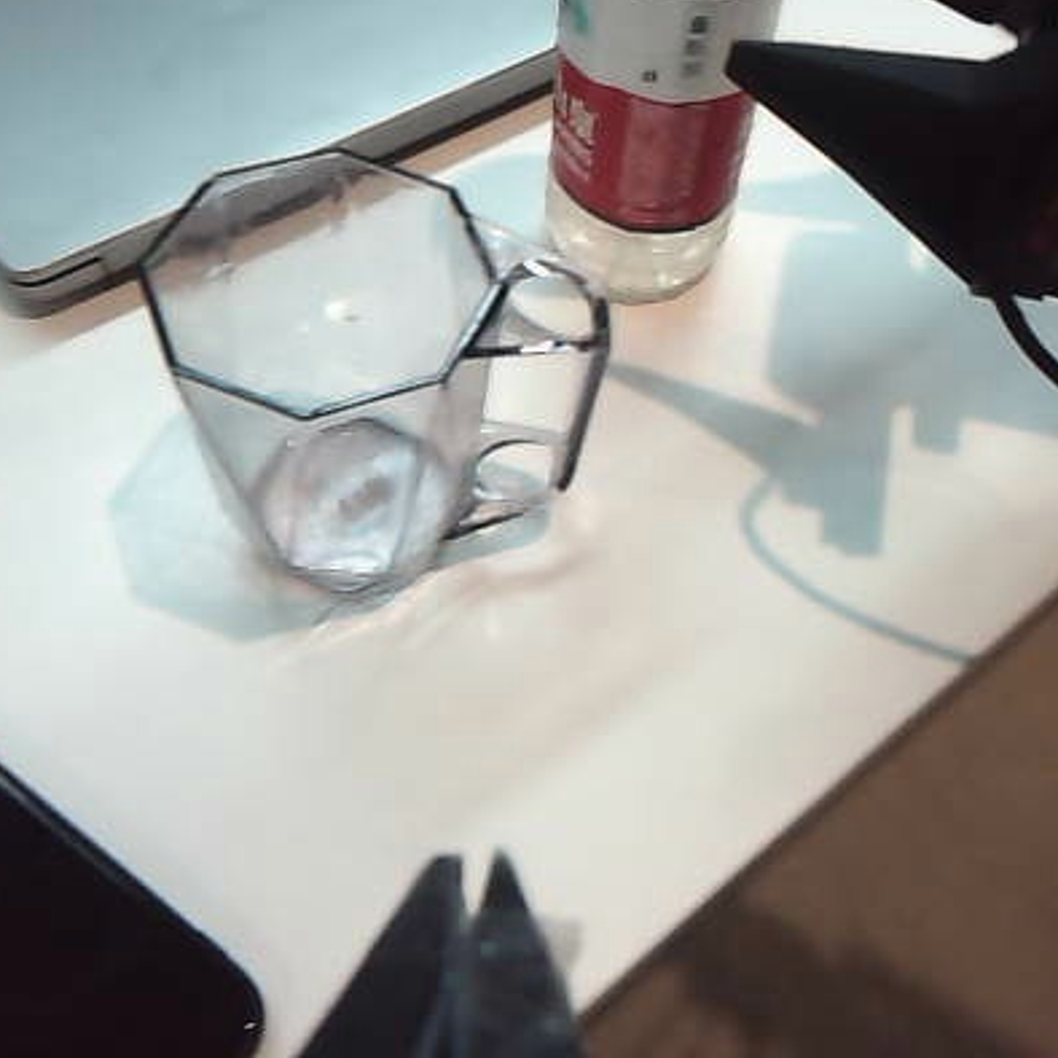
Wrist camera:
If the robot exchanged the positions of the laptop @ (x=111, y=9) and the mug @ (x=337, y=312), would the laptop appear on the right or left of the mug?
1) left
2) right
2
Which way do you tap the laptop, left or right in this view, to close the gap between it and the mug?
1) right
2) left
1
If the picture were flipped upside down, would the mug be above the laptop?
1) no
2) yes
2
